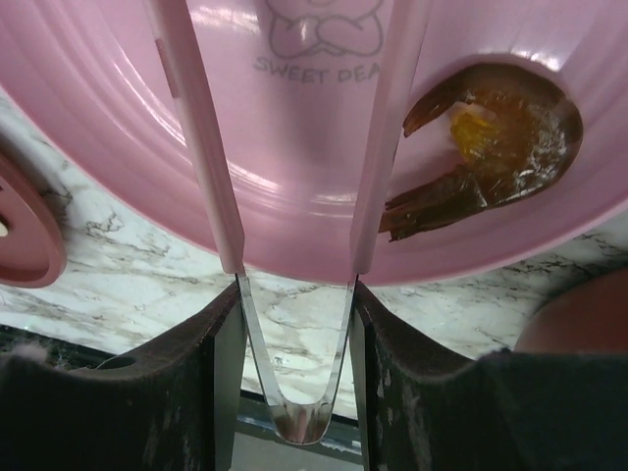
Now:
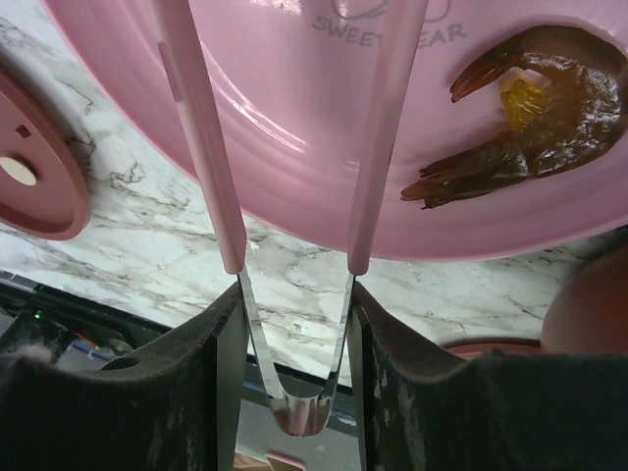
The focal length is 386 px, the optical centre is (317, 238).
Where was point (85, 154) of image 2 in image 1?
[61, 205]
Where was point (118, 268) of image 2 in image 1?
[92, 309]
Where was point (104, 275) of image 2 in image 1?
[77, 316]
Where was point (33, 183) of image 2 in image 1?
[5, 233]
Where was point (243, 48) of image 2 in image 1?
[225, 117]
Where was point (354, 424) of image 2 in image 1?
[336, 447]
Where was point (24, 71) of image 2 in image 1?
out of view
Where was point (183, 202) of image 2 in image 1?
[163, 249]
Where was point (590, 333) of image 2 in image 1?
hidden
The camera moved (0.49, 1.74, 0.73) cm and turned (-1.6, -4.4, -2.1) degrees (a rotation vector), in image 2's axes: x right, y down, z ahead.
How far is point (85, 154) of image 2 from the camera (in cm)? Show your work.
Same point in image 1: (61, 205)
Lens distortion: small
Corrected for the turn = (61, 205) rotated by (1.6, 4.4, 2.1) degrees = (102, 187)
Disparity in y = 187 - 154 = 33 px
Pixels from centre = 187 - 238 = -51 px
Depth = (focal length * move down - pixels from centre * move ahead) / disparity = (386 * 1.74 - (-51) * 0.73) / 33 = (671.64 - (-37.23)) / 33 = 708.87 / 33 = 21.5 cm
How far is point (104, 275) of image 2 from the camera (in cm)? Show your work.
Same point in image 1: (77, 316)
Lens distortion: small
Corrected for the turn = (77, 316) rotated by (1.6, 4.4, 2.1) degrees = (115, 294)
Disparity in y = 294 - 275 = 19 px
Pixels from centre = 294 - 238 = 56 px
Depth = (focal length * move down - pixels from centre * move ahead) / disparity = (386 * 1.74 - 56 * 0.73) / 19 = (671.64 - 40.88) / 19 = 630.76 / 19 = 33.2 cm
